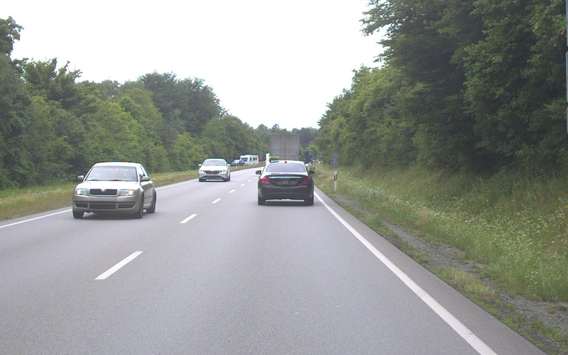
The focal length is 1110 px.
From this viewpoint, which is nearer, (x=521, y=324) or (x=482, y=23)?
(x=521, y=324)

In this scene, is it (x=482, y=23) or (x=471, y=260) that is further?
(x=482, y=23)

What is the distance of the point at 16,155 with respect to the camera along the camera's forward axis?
68985mm

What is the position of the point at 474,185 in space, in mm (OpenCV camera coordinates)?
(6606, 281, 38431)

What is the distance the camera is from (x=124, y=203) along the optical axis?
93.9ft

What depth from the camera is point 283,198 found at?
34.7 meters

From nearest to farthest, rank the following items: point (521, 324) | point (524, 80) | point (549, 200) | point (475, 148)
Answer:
point (521, 324) < point (549, 200) < point (524, 80) < point (475, 148)

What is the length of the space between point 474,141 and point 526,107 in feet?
18.8

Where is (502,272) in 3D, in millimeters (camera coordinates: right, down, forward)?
(2868, 1238, 14577)

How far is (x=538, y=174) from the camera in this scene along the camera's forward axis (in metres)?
31.1

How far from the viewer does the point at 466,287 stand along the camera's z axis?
13150 millimetres

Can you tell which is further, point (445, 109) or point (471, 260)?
point (445, 109)

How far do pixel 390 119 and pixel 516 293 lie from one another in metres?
59.7

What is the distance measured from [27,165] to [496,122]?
42356mm

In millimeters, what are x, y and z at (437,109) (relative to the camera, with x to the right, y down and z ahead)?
(5316, -2351, 38323)

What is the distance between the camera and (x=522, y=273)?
42.8 feet

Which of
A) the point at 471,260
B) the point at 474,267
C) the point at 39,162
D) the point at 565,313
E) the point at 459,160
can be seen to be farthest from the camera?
the point at 39,162

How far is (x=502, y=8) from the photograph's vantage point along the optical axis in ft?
91.6

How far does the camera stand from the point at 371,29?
39250 millimetres

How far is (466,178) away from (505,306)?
29711 mm

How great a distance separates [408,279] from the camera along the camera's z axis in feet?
46.1

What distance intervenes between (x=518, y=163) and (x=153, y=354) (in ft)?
89.8

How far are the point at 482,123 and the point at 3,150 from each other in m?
34.5
